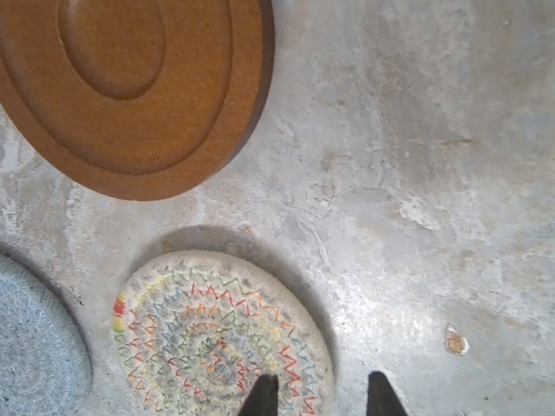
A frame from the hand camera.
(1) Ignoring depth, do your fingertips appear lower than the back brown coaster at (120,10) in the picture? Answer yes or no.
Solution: Yes.
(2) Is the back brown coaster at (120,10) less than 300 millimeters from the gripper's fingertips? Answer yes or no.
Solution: Yes.
